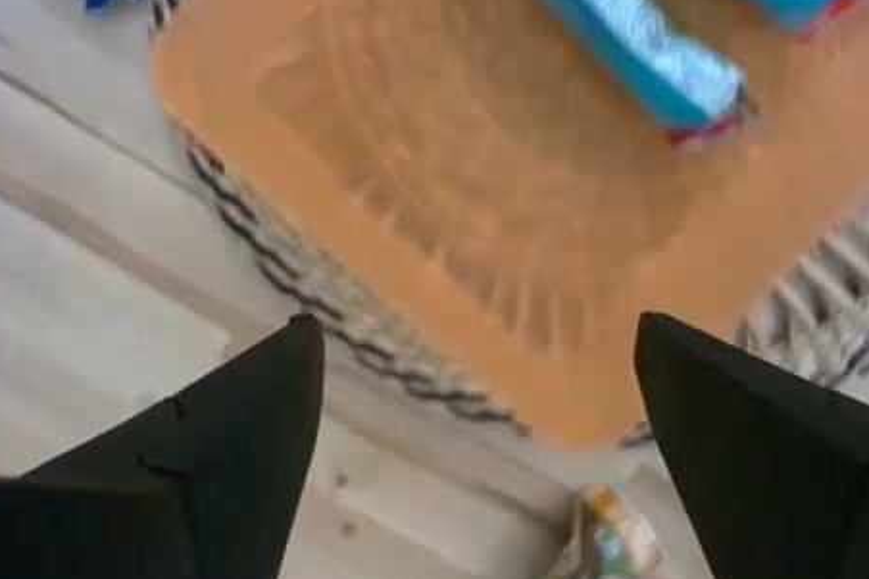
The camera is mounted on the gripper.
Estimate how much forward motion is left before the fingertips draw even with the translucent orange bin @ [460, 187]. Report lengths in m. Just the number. 0.148
